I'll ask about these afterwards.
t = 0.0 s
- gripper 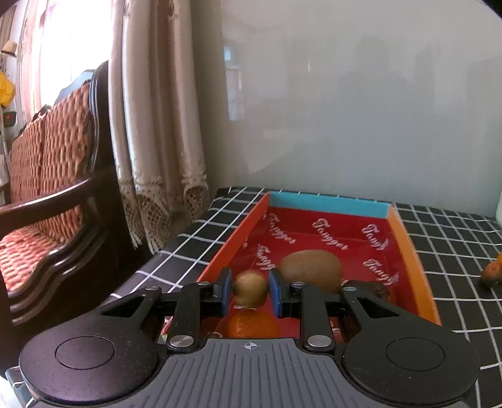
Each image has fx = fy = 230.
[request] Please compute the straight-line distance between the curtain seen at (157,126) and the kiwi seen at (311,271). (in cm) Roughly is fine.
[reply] 43 cm.
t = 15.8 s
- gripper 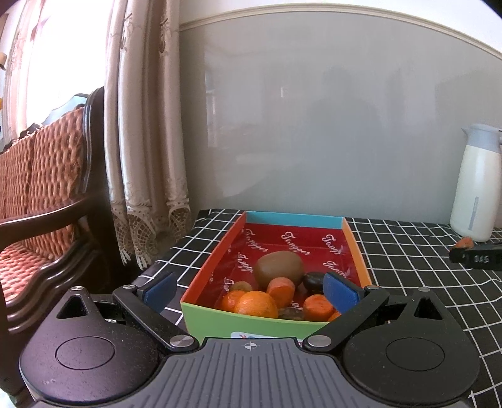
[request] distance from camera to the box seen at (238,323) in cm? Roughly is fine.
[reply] 16 cm.
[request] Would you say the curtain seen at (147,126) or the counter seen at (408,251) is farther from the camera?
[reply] The curtain.
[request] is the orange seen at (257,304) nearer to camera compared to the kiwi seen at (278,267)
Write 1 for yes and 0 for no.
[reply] 1
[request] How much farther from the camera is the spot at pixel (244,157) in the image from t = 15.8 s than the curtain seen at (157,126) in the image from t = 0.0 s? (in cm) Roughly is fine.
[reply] 11 cm.
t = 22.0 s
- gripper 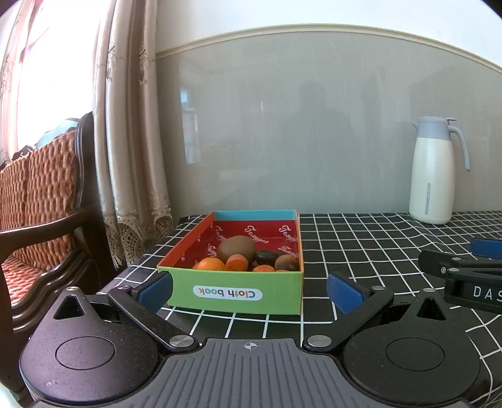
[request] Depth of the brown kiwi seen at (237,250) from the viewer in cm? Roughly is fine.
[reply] 33 cm.
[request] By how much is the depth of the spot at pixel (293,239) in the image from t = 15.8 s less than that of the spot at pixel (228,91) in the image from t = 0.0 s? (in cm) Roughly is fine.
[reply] 8 cm.
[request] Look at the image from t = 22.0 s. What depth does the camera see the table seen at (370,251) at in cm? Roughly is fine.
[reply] 37 cm.
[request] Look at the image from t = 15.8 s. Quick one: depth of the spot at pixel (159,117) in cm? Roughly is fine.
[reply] 51 cm.
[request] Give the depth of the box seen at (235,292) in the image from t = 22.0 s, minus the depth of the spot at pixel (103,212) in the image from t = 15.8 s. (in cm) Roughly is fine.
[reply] -31 cm.
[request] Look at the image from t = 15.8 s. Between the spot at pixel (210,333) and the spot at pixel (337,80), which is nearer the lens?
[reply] The spot at pixel (210,333).
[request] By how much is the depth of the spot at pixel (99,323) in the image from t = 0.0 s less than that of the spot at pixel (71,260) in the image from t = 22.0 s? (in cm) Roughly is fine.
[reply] 50 cm.
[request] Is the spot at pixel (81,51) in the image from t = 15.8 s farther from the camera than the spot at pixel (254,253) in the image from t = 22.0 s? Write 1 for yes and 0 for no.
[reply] 1
